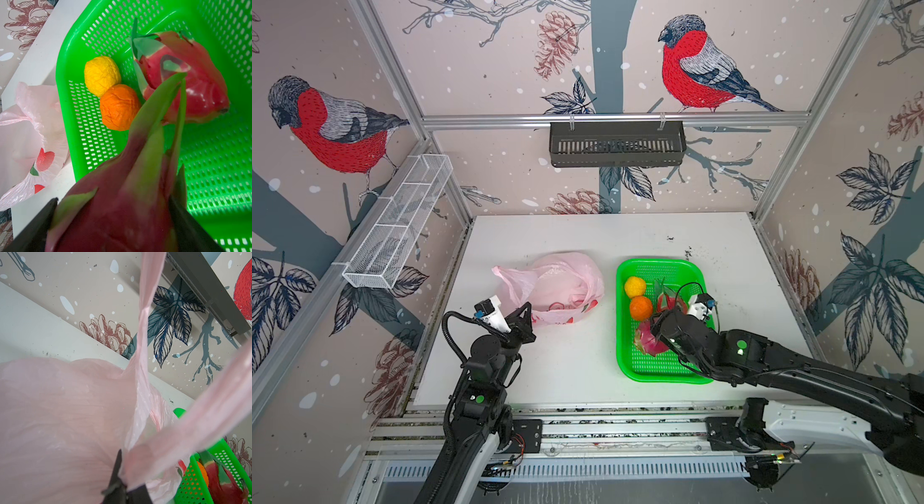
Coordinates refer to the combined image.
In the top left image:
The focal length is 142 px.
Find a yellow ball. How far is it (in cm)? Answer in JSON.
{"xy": [102, 75], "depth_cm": 24.5}
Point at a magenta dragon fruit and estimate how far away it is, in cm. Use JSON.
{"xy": [119, 206], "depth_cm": 7.0}
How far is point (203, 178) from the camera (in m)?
0.200
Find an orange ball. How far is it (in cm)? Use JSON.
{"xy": [118, 107], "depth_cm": 21.3}
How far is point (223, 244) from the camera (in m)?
0.168
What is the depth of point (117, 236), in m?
0.065
